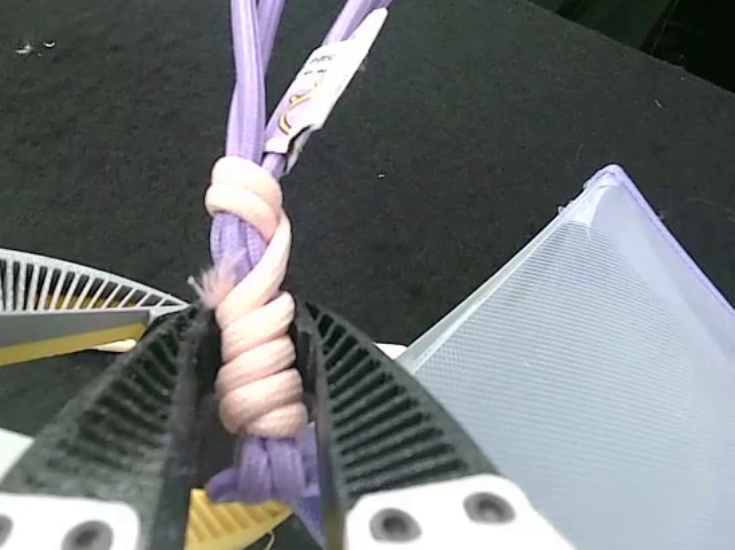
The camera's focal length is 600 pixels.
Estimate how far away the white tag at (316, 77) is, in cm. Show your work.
Actual size: about 1.0 cm
Endpoints: (302, 68), (341, 92)
Size in the image = sqrt((341 - 302)^2 + (92 - 68)^2) = 46 px
Distance from the camera = focal length * actual size / size in the image = 600 * 1.0 / 46 = 13.0 cm
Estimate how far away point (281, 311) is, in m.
0.12
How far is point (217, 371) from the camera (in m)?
0.12
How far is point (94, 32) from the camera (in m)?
0.38
